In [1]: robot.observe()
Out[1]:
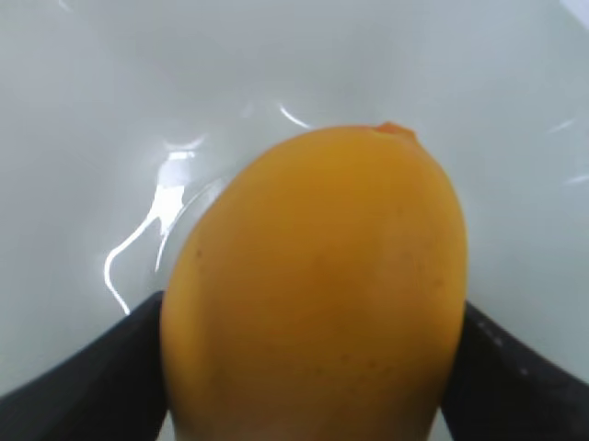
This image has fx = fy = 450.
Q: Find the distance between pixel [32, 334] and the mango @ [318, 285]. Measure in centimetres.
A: About 10.3 centimetres
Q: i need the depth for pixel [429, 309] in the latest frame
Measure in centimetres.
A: About 8.4 centimetres
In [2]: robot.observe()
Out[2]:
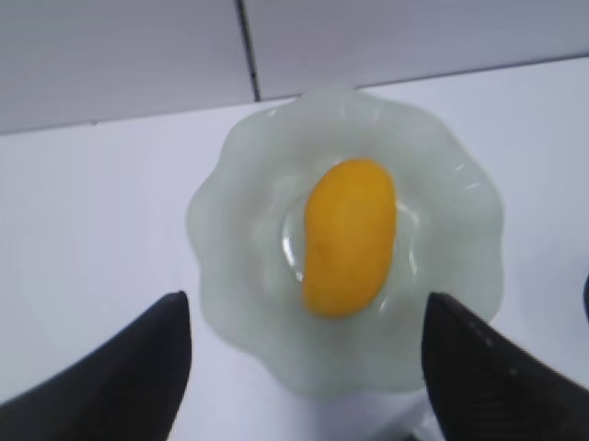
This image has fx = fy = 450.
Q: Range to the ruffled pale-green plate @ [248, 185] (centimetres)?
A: About 32.9 centimetres
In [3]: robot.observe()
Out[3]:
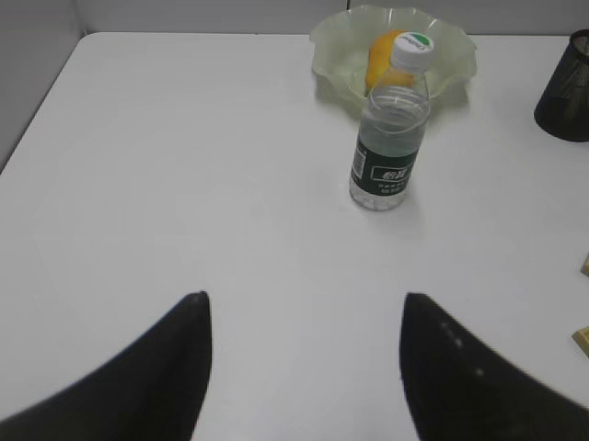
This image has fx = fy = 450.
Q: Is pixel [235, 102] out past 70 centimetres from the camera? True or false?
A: False
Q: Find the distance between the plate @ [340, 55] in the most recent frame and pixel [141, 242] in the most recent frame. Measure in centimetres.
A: About 37.0 centimetres
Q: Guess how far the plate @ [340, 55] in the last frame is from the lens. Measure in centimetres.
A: About 61.8 centimetres
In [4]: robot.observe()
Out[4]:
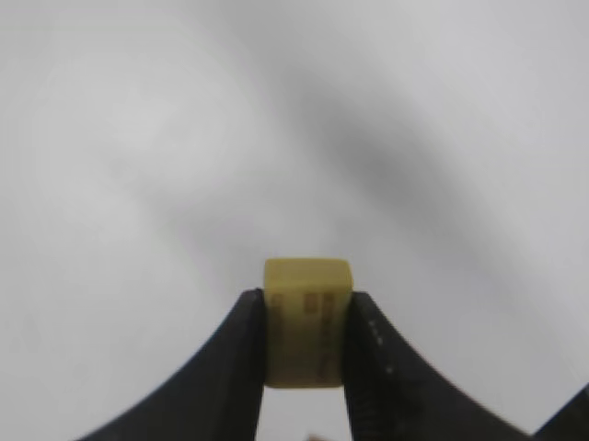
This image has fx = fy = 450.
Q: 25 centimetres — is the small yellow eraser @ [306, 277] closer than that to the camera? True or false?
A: True
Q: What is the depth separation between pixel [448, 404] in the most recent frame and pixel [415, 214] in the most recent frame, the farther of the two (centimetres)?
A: About 13.6 centimetres
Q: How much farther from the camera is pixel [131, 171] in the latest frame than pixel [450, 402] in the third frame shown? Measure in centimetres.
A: 10.6 centimetres
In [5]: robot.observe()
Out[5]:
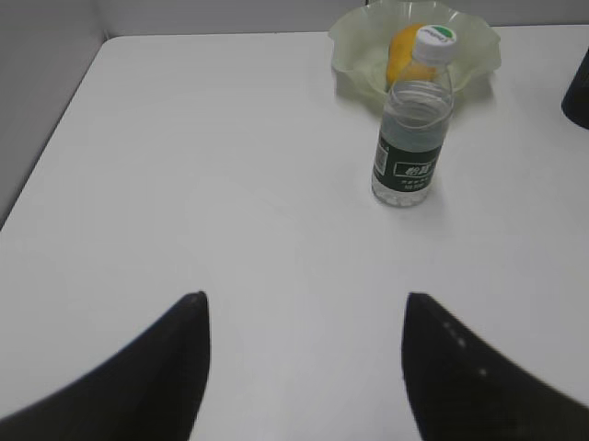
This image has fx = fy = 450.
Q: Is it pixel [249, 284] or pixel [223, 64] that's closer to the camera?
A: Pixel [249, 284]
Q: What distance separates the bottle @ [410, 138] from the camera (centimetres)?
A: About 38.3 centimetres
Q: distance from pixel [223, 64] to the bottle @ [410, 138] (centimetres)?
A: About 34.8 centimetres
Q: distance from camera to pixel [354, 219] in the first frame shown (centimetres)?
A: About 8.2 centimetres
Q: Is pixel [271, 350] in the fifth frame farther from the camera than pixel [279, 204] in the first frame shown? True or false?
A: True
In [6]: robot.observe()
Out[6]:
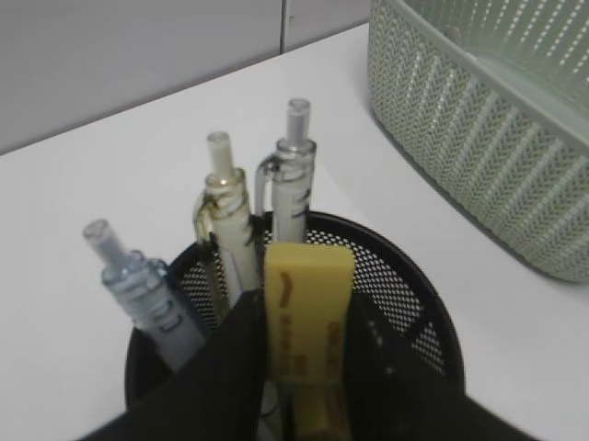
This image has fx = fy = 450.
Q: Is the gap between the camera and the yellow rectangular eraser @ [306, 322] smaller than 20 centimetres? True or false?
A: True
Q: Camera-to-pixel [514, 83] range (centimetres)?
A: About 33.3 centimetres
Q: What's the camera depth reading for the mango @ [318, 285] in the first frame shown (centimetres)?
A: About 7.9 centimetres
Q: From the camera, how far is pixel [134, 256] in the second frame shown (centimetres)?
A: About 35.7 centimetres
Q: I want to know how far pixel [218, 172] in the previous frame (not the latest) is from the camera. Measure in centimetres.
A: About 48.9 centimetres
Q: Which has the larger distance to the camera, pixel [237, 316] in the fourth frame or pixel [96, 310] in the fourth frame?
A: Pixel [96, 310] in the fourth frame
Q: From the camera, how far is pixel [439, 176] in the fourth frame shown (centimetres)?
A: About 20.4 centimetres
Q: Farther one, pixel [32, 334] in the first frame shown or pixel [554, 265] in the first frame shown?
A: Pixel [554, 265] in the first frame shown
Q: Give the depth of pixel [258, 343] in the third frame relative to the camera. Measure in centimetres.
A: About 35.9 centimetres
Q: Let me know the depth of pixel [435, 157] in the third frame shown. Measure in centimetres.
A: About 51.2 centimetres
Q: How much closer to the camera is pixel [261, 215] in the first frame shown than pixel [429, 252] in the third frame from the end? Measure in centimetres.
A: 12.6 centimetres
